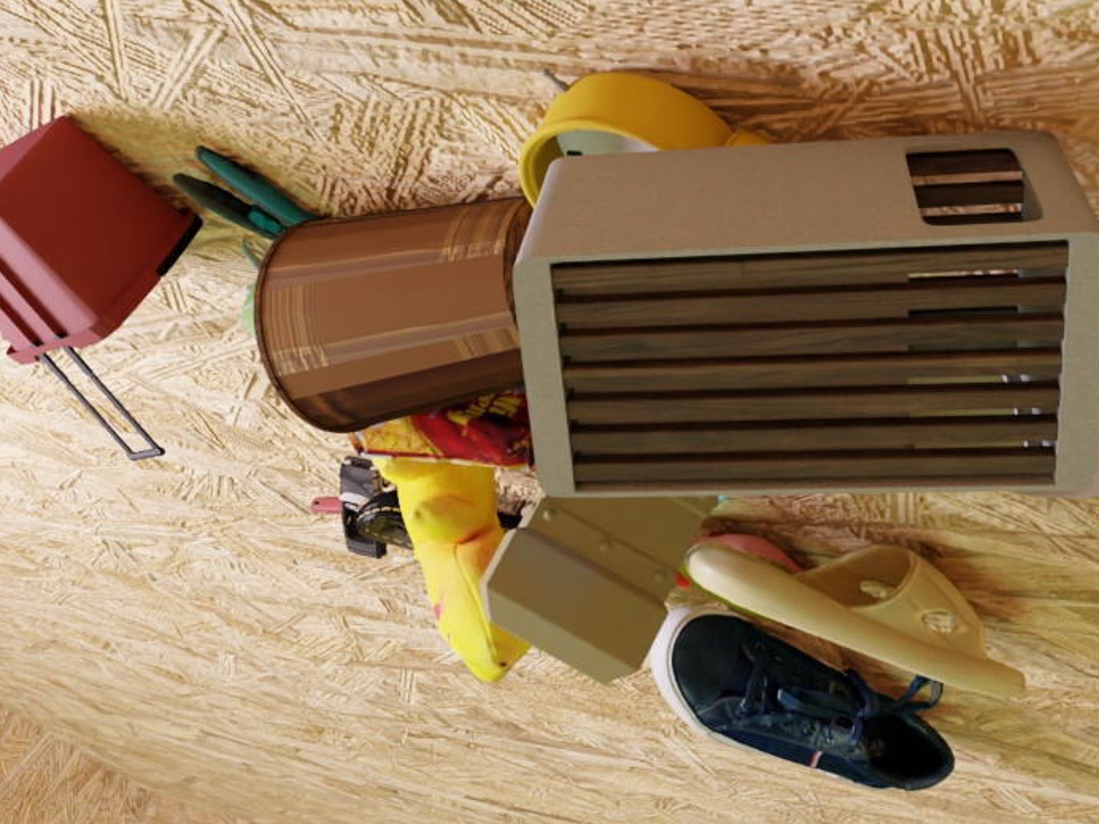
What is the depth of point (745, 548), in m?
1.079
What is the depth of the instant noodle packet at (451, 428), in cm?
94.8
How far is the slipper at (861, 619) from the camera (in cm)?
102.3
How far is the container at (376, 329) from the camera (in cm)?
83.8
